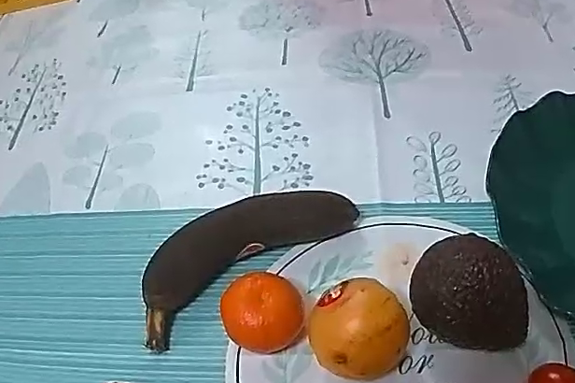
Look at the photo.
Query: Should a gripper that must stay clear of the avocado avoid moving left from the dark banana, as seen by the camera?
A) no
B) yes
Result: A)
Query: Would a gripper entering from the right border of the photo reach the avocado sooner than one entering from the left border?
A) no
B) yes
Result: B)
